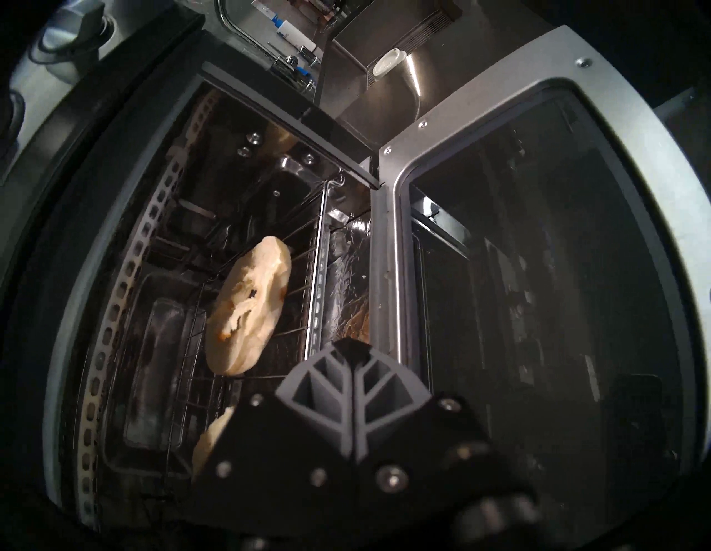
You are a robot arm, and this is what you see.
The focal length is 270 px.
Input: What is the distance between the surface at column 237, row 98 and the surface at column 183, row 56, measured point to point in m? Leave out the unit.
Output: 0.042
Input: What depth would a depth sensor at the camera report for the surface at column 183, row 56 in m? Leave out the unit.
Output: 0.133
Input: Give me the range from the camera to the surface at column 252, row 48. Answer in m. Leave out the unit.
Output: 0.653
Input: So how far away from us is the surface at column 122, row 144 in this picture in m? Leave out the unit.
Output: 0.101
